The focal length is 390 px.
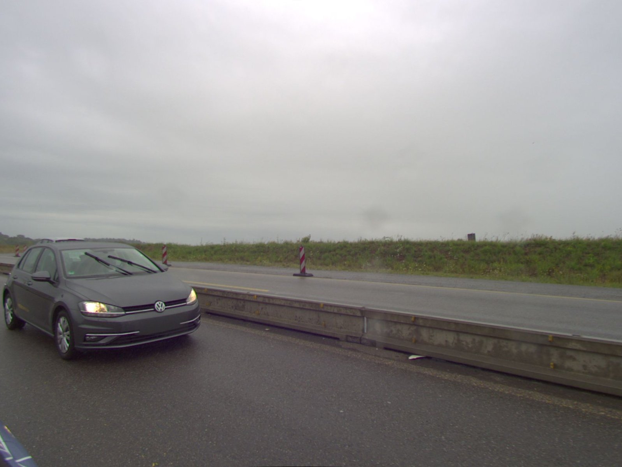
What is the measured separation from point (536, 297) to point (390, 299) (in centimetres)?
349

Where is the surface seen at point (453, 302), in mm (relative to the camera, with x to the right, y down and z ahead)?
(3218, 1516, 8931)

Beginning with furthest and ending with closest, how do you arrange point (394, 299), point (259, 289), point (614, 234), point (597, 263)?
point (614, 234)
point (597, 263)
point (259, 289)
point (394, 299)

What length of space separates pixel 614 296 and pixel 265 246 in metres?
23.4

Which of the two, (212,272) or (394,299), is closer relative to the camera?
(394,299)

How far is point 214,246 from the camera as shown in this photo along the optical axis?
34.9 m

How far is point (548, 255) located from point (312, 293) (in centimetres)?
1306

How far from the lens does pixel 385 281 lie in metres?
13.8

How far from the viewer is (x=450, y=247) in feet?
70.3

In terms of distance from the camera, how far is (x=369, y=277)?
15995 mm

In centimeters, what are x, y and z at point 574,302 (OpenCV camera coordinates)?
(598, 152, 901)

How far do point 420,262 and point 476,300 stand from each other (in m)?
12.3

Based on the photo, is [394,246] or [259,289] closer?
[259,289]

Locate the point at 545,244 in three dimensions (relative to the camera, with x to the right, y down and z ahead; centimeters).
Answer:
(1117, 51, 1881)

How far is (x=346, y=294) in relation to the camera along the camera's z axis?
10.8 m

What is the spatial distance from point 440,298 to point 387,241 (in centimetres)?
1777

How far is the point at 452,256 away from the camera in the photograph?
2069 centimetres

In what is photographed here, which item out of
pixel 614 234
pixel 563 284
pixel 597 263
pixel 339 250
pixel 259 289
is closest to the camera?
pixel 259 289

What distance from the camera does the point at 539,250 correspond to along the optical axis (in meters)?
18.6

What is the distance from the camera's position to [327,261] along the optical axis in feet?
81.2

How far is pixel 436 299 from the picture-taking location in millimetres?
9558

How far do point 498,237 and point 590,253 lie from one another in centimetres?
601
